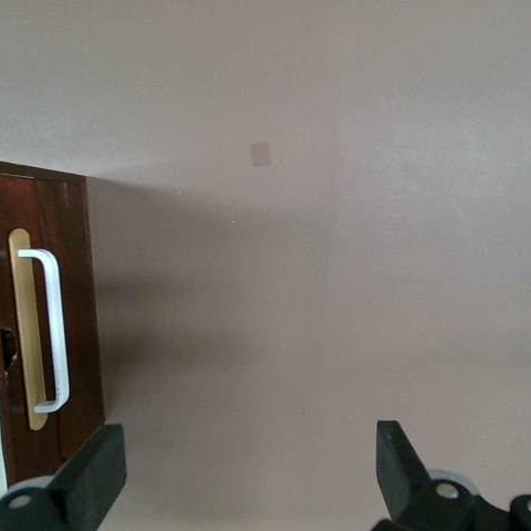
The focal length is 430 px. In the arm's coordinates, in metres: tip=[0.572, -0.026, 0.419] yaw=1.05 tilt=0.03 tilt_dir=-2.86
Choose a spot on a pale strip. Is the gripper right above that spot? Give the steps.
Pale strip: pixel (23, 330)
Spot straight below the gripper: (274, 264)
Offset right in the image ≈ -0.246 m
Offset up in the image ≈ -0.042 m
Image right, in the arm's axes = (cos(yaw), sin(yaw)) = (cos(1.05), sin(1.05)) = (0.498, 0.867)
Image up, in the arm's axes = (-sin(yaw), cos(yaw)) = (-0.867, 0.498)
Move = offset right · image right + offset up · image up = -0.246 · (0.498, 0.867) + (-0.042) · (-0.867, 0.498) = (-0.086, -0.234) m
Target = tip + move = (0.572, -0.026) + (-0.086, -0.234) = (0.486, -0.260) m
Length of the move = √((-0.086)² + (-0.234)²) = 0.249 m
Lined up (within 0.02 m)? 0.249 ≥ 0.02, so no
